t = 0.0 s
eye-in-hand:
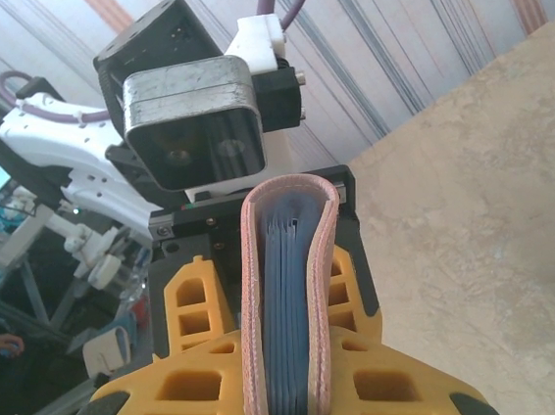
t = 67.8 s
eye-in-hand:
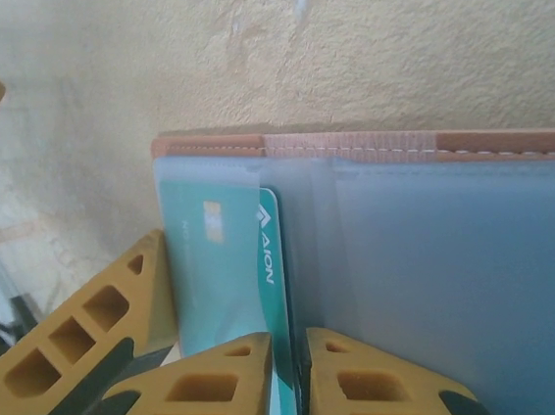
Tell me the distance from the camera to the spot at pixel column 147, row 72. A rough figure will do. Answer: 13 cm.
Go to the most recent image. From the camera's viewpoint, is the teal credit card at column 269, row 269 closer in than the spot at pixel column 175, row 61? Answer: Yes.
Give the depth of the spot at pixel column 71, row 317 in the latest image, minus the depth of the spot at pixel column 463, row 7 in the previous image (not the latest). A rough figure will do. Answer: -51 cm.
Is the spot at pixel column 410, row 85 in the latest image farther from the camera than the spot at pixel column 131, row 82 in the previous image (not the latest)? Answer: No.
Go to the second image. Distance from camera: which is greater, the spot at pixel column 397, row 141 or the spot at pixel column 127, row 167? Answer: The spot at pixel column 127, row 167.
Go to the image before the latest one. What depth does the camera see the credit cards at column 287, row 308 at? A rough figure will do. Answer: 7 cm.
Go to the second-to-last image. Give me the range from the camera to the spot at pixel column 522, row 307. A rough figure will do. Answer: 33 cm.
